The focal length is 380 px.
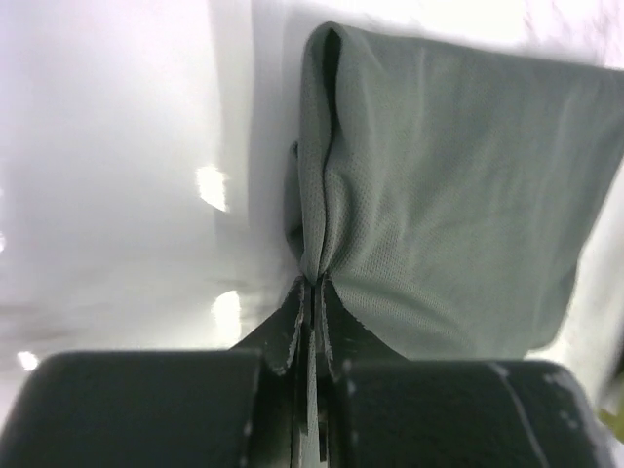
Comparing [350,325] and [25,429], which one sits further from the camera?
[350,325]

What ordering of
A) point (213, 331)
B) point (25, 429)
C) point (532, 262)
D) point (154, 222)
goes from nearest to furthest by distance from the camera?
point (25, 429), point (154, 222), point (213, 331), point (532, 262)

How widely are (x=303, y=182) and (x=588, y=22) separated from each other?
21.0cm

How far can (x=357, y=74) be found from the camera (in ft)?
0.403

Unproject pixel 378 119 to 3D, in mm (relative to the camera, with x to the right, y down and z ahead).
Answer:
(22, -41, 135)

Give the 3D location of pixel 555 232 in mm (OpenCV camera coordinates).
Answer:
(170, -2, 271)

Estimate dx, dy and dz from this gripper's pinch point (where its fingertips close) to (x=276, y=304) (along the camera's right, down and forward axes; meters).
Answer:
(-0.015, 0.010, 0.010)

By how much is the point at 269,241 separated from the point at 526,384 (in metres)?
0.121

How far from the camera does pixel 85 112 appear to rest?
0.335 ft

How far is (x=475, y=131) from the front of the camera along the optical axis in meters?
0.179

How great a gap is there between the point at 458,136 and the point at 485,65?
0.112ft

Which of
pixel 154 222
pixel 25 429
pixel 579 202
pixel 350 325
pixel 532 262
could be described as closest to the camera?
pixel 25 429

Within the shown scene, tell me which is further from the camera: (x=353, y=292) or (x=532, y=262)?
(x=532, y=262)

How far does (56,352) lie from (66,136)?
0.067 metres

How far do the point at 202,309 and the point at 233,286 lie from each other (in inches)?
0.55

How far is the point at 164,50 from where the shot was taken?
0.353ft

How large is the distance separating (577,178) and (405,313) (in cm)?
17.8

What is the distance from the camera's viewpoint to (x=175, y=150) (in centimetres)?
11.8

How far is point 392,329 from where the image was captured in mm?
182

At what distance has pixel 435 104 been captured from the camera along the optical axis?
159mm

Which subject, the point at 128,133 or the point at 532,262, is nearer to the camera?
the point at 128,133

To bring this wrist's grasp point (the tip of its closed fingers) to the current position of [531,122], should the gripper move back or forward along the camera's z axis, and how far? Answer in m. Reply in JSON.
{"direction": "forward", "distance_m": 0.057}

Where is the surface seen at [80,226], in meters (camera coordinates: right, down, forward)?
(-0.069, -0.003, 0.110)

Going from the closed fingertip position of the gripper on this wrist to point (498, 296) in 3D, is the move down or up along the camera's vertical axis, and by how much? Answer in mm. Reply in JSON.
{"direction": "down", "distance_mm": 21}

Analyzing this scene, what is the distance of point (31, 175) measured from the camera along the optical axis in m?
0.100

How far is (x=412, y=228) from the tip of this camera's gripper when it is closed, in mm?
54

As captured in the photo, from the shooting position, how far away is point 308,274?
14.0cm
